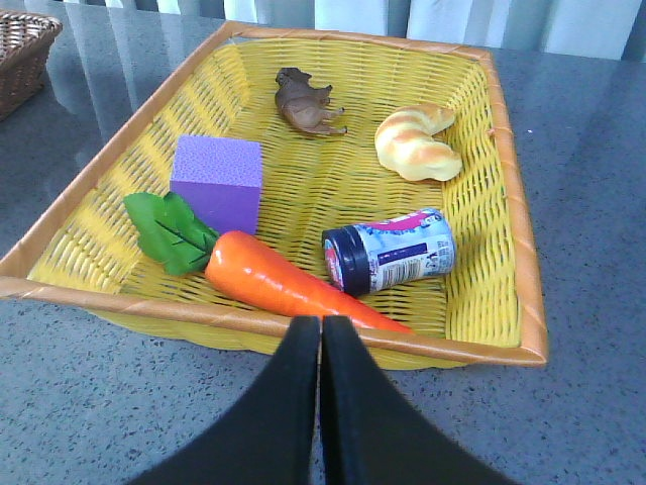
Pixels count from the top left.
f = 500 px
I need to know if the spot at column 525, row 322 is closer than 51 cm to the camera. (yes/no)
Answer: yes
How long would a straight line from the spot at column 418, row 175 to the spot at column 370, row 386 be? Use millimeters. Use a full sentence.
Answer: The distance separating the spot at column 418, row 175 and the spot at column 370, row 386 is roughly 361 mm.
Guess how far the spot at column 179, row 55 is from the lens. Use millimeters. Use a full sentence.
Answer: In camera coordinates, the spot at column 179, row 55 has a depth of 638 mm.
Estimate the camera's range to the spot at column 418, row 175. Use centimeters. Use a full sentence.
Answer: The camera sees the spot at column 418, row 175 at a depth of 42.7 cm.
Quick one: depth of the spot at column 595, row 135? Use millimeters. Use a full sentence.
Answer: The spot at column 595, row 135 is at a depth of 524 mm.
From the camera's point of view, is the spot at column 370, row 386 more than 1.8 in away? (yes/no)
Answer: yes
